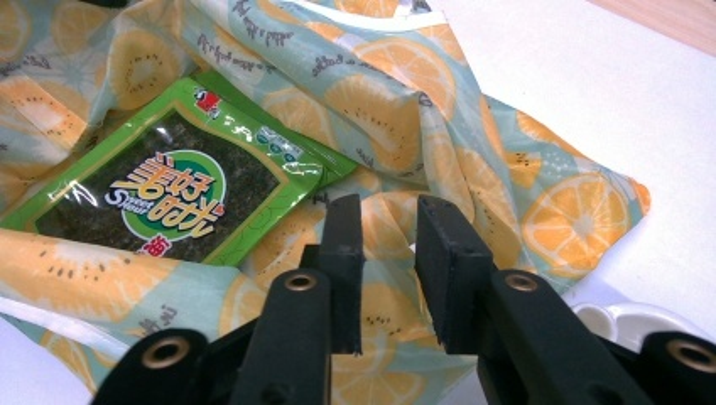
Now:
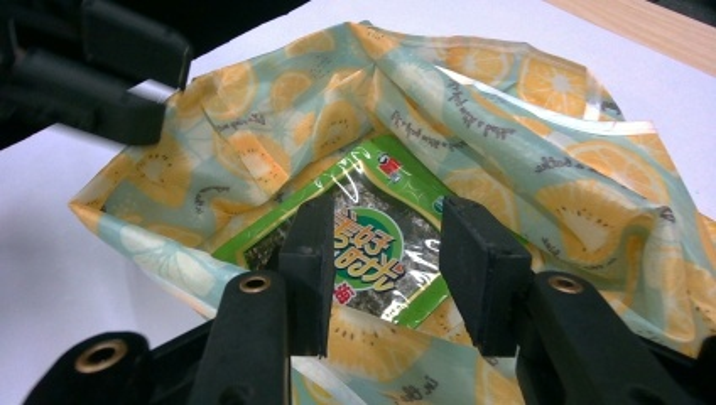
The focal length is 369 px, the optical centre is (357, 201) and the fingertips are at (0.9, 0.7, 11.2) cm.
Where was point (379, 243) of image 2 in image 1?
[198, 187]
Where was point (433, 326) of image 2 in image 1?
[264, 257]
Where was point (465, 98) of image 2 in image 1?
[249, 6]
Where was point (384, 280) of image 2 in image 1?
[202, 225]
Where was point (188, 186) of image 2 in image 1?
out of view
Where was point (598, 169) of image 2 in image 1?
[375, 64]
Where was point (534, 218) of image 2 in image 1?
[345, 130]
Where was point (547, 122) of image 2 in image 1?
[341, 25]
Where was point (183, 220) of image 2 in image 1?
out of view
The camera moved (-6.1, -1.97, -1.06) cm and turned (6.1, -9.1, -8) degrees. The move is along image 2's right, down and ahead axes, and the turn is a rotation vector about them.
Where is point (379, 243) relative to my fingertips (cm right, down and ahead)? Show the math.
In image 1: (198, 187)
Lens distortion: small
Corrected for the turn = (198, 187) rotated by (-6.1, 9.1, 8) degrees = (264, 209)
Disparity in x = 264 - 379 = -115 px
Pixels from centre = 264 - 357 = -93 px
Depth = (focal length * move right - pixels from centre * move ahead) / disparity = (369 * (-6.1) - (-93) * (-1.06)) / (-115) = (-2250.9 - 98.58) / (-115) = -2349.48 / (-115) = 20.4 cm
Right of the camera = (x - centre x) * depth / focal length = (379 - 357) * 20.4 / 369 = 1.2 cm
Down from the camera = (y - centre y) * depth / focal length = (243 - 201) * 20.4 / 369 = 2.3 cm
Offset = (right, down, depth) - fingertips = (1.2, 2.3, 20.4) - (0.9, 0.7, 11.2) = (0.3, 1.6, 9.2) cm
Between the fingers? no
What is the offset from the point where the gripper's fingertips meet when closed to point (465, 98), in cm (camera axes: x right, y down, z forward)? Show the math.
In image 1: (249, 6)
Lens distortion: small
Corrected for the turn = (249, 6) rotated by (-6.1, 9.1, 8) degrees = (337, 50)
Disparity in x = 337 - 465 = -128 px
Pixels from centre = 337 - 357 = -20 px
Depth = (focal length * move right - pixels from centre * move ahead) / disparity = (369 * (-6.1) - (-20) * (-1.06)) / (-128) = (-2250.9 - 21.2) / (-128) = -2272.1 / (-128) = 17.8 cm
Right of the camera = (x - centre x) * depth / focal length = (465 - 357) * 17.8 / 369 = 5.2 cm
Down from the camera = (y - centre y) * depth / focal length = (98 - 201) * 17.8 / 369 = -5.0 cm
Offset = (right, down, depth) - fingertips = (5.2, -5.0, 17.8) - (0.9, 0.7, 11.2) = (4.3, -5.7, 6.6) cm
Between the fingers? no
